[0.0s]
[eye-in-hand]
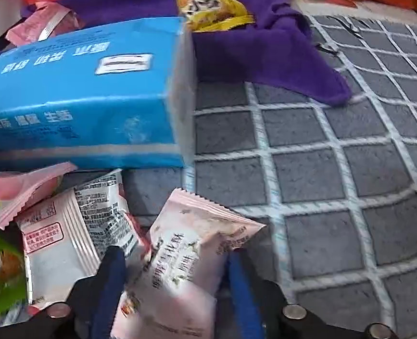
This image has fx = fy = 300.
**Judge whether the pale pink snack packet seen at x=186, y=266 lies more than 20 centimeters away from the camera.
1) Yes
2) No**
2)

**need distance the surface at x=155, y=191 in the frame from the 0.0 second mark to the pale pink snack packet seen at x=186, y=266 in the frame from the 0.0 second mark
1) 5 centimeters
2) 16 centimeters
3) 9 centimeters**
1)

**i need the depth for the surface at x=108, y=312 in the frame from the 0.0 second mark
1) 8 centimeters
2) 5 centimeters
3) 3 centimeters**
1)

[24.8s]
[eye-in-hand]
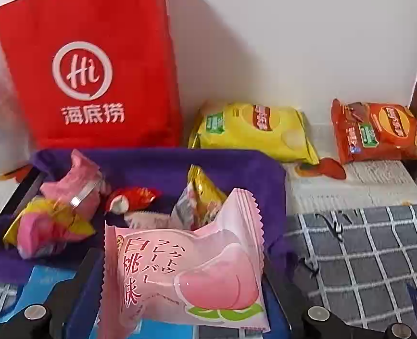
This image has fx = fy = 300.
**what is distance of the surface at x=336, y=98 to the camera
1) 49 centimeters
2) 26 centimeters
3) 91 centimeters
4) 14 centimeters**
1)

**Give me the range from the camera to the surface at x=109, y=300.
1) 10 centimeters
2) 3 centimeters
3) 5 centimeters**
1)

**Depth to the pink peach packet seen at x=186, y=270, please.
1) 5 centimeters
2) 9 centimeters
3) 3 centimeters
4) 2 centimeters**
2)

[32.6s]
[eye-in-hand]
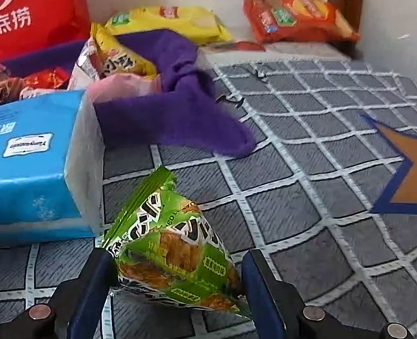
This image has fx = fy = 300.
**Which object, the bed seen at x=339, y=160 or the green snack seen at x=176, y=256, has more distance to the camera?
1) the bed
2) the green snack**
1)

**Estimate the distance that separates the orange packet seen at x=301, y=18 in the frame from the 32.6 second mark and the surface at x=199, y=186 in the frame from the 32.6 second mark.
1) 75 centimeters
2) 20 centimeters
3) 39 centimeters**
3)

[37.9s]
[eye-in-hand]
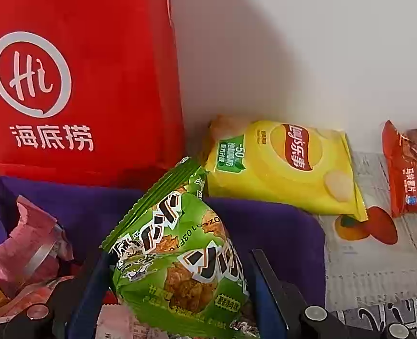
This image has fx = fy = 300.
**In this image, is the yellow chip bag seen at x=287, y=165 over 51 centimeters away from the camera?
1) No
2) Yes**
1)

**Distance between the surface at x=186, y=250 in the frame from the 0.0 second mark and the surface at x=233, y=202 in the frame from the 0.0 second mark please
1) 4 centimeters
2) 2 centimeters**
1)

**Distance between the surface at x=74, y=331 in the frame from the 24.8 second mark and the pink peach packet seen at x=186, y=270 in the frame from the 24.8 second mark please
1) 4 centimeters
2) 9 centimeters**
1)

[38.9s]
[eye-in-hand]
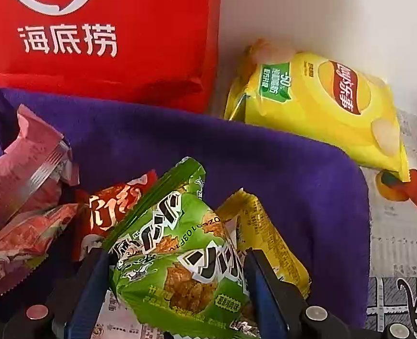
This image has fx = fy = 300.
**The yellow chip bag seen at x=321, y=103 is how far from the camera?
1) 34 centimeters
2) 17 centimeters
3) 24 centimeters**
3)

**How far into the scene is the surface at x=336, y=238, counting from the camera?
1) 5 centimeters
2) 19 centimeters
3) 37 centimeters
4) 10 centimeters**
2)

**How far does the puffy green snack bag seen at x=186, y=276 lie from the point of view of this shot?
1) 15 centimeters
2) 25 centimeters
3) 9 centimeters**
3)

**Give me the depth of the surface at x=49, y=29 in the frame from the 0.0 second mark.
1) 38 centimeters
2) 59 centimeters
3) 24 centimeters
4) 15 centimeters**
3)

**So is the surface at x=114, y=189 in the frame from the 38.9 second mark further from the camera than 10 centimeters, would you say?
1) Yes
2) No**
1)

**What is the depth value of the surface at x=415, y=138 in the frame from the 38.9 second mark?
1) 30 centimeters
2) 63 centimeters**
1)

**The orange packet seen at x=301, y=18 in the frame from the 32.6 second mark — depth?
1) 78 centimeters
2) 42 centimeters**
2)

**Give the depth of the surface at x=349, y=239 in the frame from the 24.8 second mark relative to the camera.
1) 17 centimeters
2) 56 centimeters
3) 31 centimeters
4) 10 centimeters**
3)

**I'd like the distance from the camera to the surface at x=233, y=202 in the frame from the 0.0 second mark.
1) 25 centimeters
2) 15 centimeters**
2)

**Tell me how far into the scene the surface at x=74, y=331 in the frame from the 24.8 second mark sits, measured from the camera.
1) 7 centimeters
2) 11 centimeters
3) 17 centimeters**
1)

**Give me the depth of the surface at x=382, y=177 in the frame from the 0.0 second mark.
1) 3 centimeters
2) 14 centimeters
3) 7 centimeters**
2)

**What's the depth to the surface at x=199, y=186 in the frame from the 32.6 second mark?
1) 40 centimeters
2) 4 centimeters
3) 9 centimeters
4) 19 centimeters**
4)

